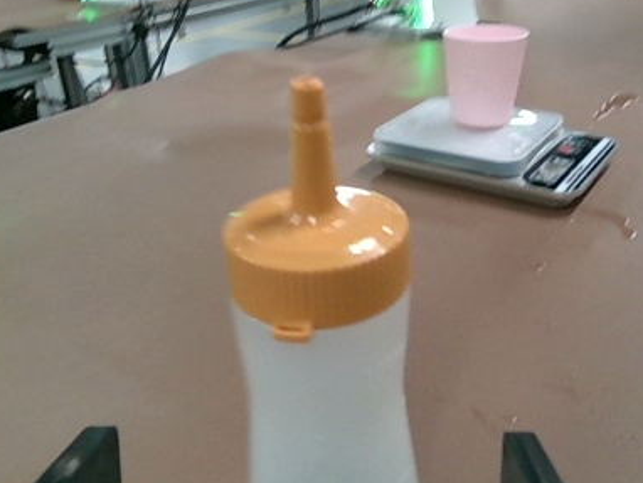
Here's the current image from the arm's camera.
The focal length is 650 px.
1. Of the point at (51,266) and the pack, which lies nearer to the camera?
I don't see the pack anywhere in the frame.
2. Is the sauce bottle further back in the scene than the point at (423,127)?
no
